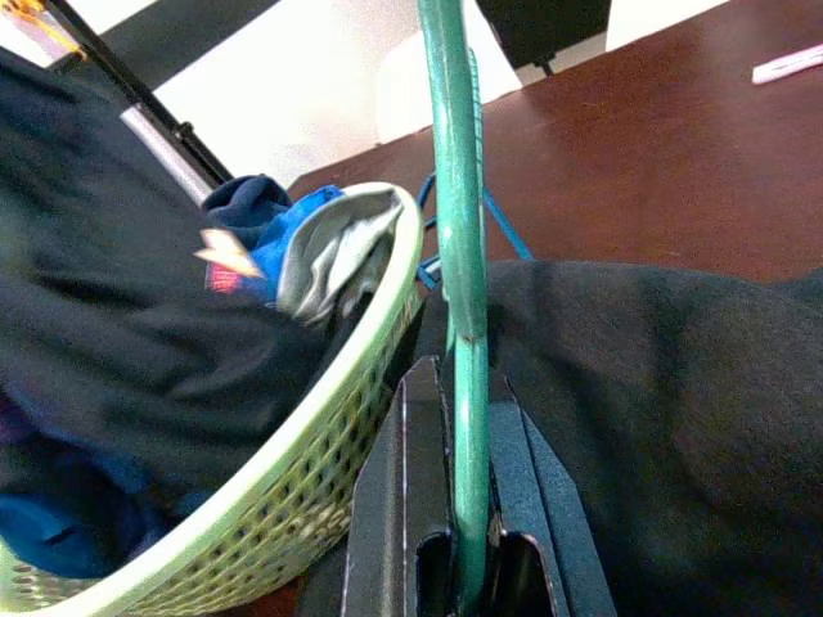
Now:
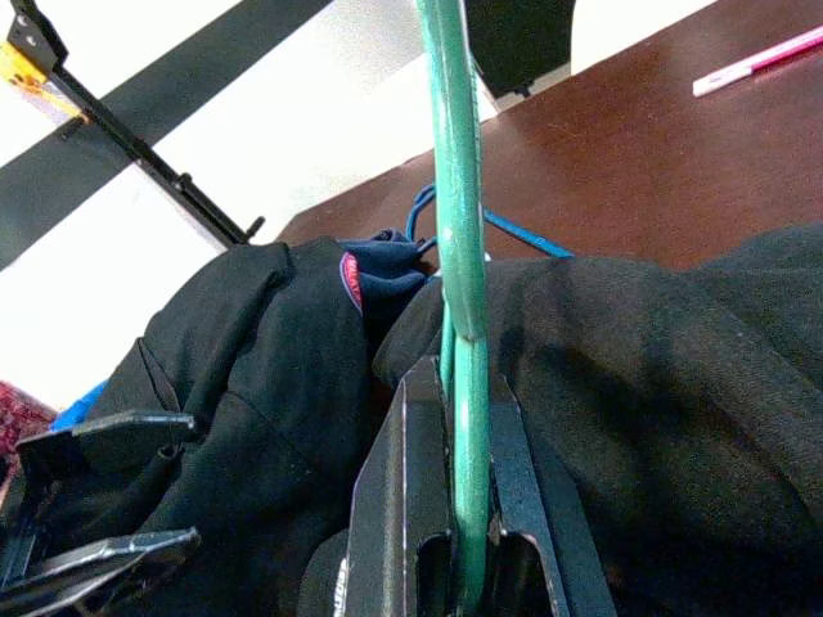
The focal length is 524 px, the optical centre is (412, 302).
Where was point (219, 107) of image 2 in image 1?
[225, 54]
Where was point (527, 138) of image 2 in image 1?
[548, 118]
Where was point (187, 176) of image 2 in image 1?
[188, 125]
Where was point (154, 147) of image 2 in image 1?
[155, 91]
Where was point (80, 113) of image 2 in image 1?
[78, 49]
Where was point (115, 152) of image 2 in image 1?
[113, 93]
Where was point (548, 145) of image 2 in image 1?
[570, 129]
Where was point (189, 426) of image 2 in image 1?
moved
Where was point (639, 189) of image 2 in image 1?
[667, 188]
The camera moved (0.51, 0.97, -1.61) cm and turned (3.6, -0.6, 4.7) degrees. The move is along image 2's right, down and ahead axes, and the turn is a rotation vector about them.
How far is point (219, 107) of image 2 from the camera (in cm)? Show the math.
Match in image 1: (225, 54)
Lens distortion: small
Corrected for the turn = (225, 54) rotated by (-3.6, 0.6, -4.7) degrees = (218, 109)
Parallax in y = 109 − 107 = 2 px, too small to triangulate
Depth ≈ 90.9 cm
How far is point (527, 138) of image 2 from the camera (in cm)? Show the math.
Match in image 1: (548, 118)
Lens distortion: small
Corrected for the turn = (548, 118) rotated by (-3.6, 0.6, -4.7) degrees = (537, 143)
Parallax in x = 537 − 527 = 10 px
Pixels from centre = 537 − 412 = 125 px
Depth = (focal length × move right − pixels from centre × move ahead) / parallax = (524 × 0.51 − 125 × (-1.61)) / 10 = (267.24 − (-201.25)) / 10 = 468.49 / 10 = 46.8 cm
